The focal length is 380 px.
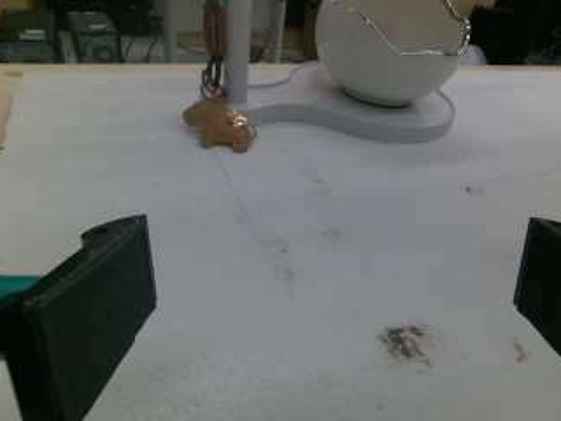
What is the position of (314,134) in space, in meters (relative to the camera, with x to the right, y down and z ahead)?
(0.029, -0.064, 0.320)

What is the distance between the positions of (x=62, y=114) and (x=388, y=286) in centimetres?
26.8

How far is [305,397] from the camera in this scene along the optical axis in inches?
5.74

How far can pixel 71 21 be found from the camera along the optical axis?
1.511 meters

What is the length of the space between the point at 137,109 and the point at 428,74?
241mm

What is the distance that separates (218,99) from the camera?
30.0 centimetres

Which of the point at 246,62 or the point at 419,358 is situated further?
the point at 246,62

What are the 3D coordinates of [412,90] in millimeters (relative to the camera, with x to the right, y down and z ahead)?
(114, -103, 322)

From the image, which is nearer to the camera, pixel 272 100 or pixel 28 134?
pixel 28 134

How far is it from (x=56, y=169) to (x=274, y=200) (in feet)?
0.447

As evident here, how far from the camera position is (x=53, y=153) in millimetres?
254

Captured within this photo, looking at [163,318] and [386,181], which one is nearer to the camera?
[163,318]

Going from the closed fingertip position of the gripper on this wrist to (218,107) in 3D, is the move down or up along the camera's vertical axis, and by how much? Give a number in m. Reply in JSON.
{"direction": "up", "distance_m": 0.086}

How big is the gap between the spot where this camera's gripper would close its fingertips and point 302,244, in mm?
100

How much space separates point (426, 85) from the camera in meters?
0.320

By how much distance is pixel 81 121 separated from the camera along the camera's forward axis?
0.289m

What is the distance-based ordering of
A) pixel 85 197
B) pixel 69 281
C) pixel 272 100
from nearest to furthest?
pixel 69 281 → pixel 85 197 → pixel 272 100

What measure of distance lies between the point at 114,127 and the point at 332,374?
0.774 feet

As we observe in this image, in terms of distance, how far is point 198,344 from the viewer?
0.159m

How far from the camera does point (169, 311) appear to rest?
0.170 m

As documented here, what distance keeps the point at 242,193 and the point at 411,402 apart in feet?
0.488

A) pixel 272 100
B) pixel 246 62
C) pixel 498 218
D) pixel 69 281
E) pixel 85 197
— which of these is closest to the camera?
pixel 69 281

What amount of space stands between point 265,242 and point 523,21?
2.888 m

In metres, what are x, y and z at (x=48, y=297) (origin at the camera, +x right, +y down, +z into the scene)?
(-0.034, 0.013, 0.057)

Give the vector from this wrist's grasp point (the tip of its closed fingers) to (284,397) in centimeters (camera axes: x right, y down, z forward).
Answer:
(-1.3, 6.4, 3.2)

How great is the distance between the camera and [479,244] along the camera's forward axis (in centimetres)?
23.0

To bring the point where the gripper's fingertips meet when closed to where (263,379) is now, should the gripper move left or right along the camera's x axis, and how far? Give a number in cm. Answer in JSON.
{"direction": "left", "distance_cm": 2.1}
